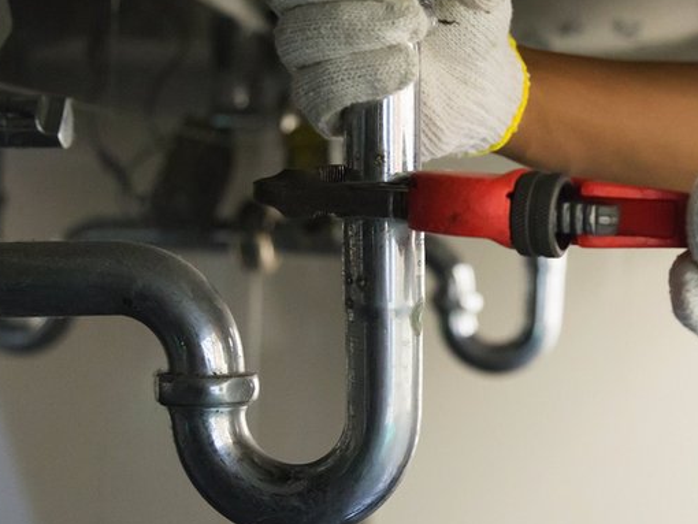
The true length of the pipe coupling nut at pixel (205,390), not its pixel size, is 0.043 m.
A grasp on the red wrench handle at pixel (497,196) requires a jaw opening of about 0.031 m.
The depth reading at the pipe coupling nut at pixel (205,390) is 0.628 m.
